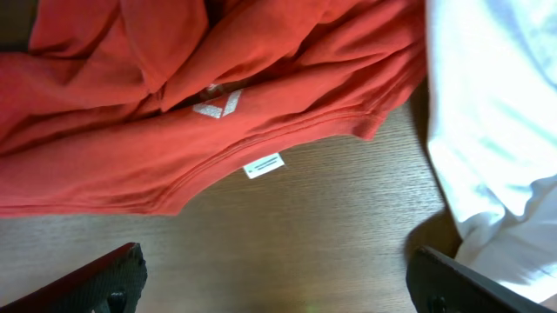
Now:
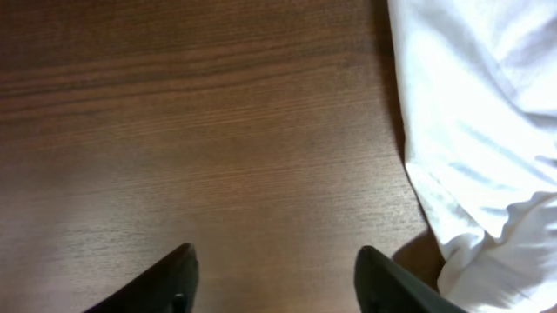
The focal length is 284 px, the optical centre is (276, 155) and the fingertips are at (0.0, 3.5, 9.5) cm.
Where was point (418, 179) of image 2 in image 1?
[439, 158]
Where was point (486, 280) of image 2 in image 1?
[507, 257]
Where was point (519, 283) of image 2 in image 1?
[540, 259]
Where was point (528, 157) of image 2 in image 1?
[554, 132]
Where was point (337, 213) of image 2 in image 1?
[352, 193]
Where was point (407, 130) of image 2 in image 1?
[433, 106]
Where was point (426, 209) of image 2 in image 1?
[446, 189]
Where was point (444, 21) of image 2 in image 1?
out of view
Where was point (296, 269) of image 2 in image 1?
[312, 250]
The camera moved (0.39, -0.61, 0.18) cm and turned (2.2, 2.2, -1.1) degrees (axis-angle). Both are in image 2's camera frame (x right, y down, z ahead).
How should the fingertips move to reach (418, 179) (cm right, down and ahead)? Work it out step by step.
In image 1: (439, 158)
Lens distortion: small
With the camera's turn undone = (439, 158) rotated by (-2.2, -2.2, 1.1) degrees = (425, 172)
Shift in x = 425 - 418 = 7 px, too small to triangulate
Depth ≈ 22.5 cm
Right of the camera ≈ 11.4 cm
Down from the camera ≈ 1.9 cm
From the fingertips = (right, down, depth) - fingertips = (11.4, 1.9, 22.5) - (0.0, 3.5, 9.5) = (11.4, -1.6, 13.0) cm
Would closing now pinch that exact spot? no
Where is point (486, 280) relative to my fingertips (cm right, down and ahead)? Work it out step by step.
In image 1: (507, 257)
Lens distortion: small
With the camera's turn undone = (507, 257) rotated by (-2.2, -2.2, 1.1) degrees = (491, 271)
Shift in y = 271 - 280 = -9 px, too small to triangulate
Depth ≈ 22.0 cm
Right of the camera ≈ 16.6 cm
Down from the camera ≈ 9.8 cm
From the fingertips = (right, down, depth) - fingertips = (16.6, 9.8, 22.0) - (0.0, 3.5, 9.5) = (16.6, 6.3, 12.5) cm
Would closing now pinch that exact spot? no
